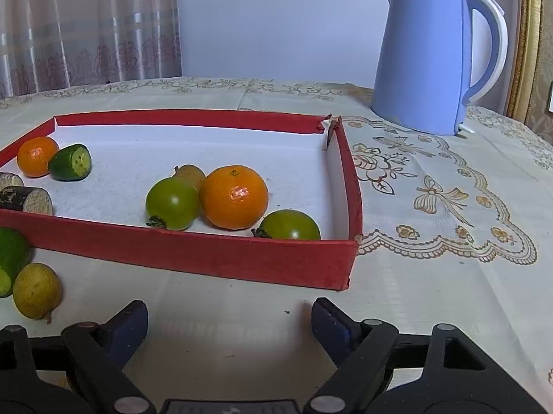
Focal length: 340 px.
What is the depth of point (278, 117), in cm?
30.5
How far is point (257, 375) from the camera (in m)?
0.135
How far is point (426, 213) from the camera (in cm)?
23.3
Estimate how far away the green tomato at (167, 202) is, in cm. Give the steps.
Real size ≈ 3.3 cm
Edge pixels: (146, 199), (198, 208)
Apparent size = √((198 - 146)² + (208 - 199)²) = 53 px
Depth = focal length × real size / apparent size = 340 × 3.3 / 53 = 21.2 cm
